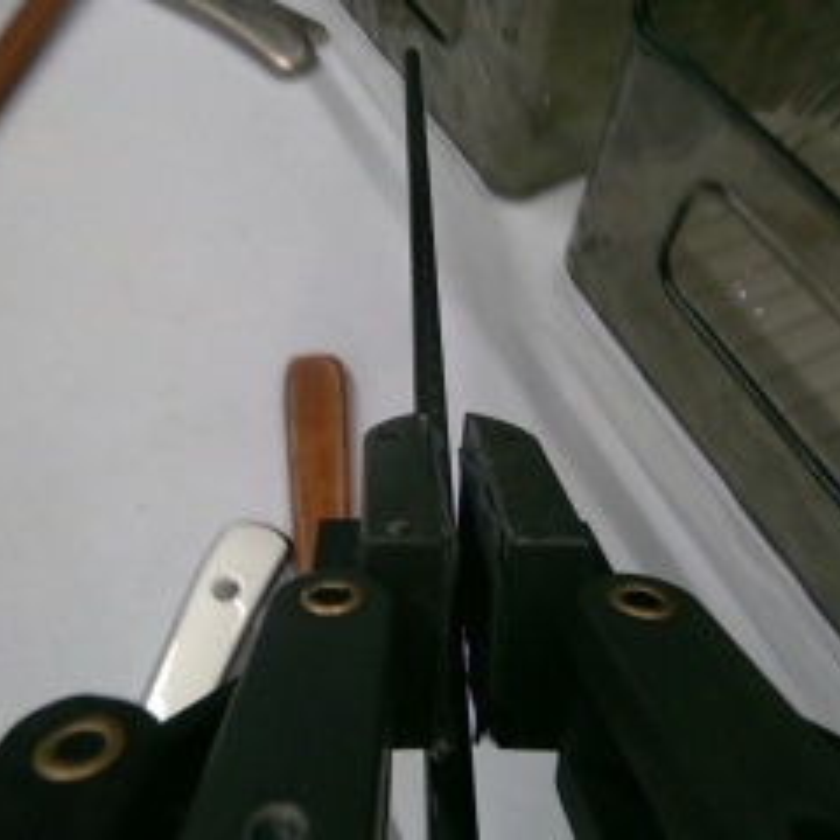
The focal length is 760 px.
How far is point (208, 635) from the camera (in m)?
0.16
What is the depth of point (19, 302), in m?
0.22
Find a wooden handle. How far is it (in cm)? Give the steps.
Location: (320, 376)
Edge pixels: (292, 465), (348, 465)
Apparent span = 348 - 292 = 56 px
True span ≈ 1.4 cm
Depth = focal length × true span / apparent span = 760 × 1.4 / 56 = 19.0 cm
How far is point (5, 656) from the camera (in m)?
0.17
